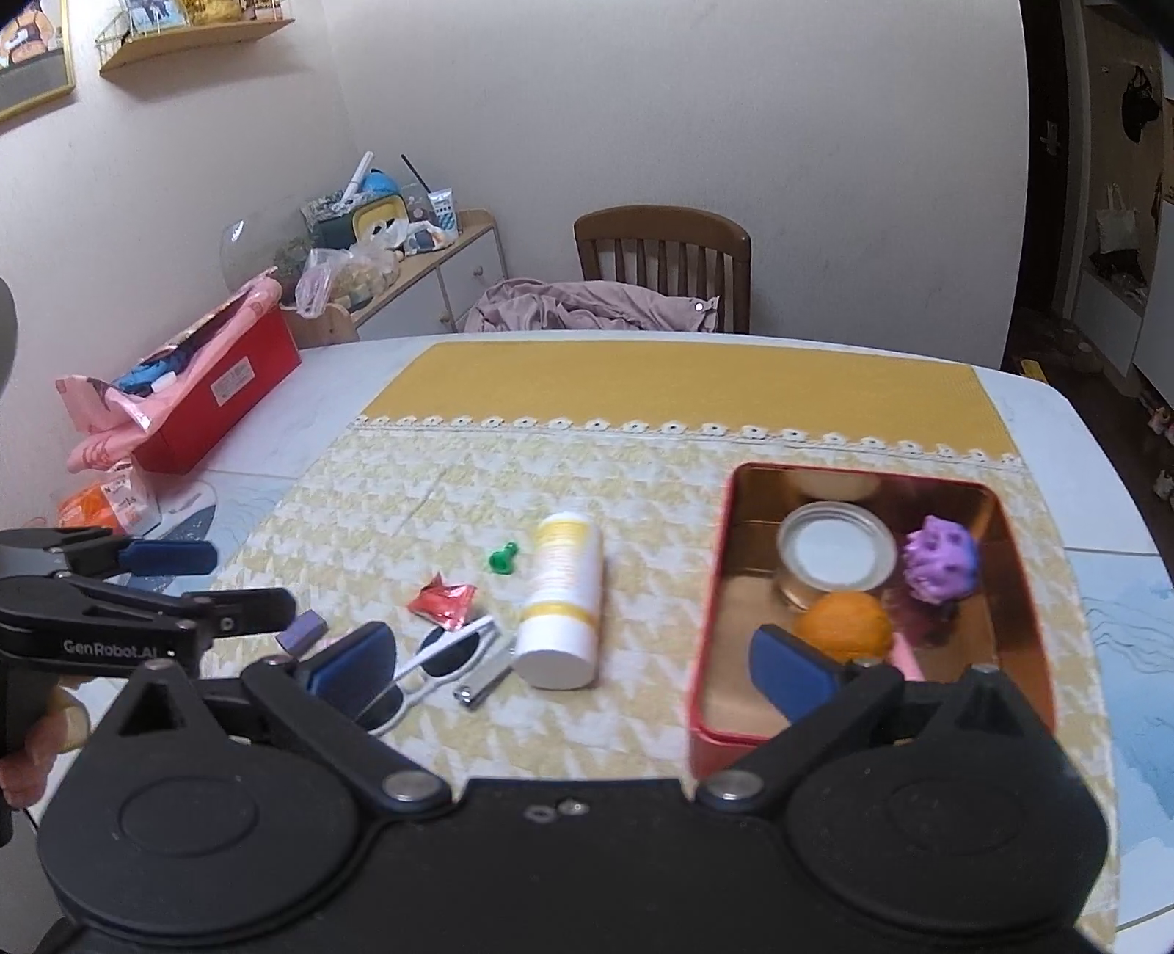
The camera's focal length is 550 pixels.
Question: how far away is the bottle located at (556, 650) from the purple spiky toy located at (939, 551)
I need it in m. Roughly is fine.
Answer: About 0.23m

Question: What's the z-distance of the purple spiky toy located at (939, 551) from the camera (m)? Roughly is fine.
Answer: About 0.26m

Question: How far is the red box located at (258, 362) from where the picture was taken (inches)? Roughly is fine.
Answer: About 27in

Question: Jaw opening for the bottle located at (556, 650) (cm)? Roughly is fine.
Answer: About 4cm

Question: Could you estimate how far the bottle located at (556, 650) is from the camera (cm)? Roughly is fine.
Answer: About 28cm

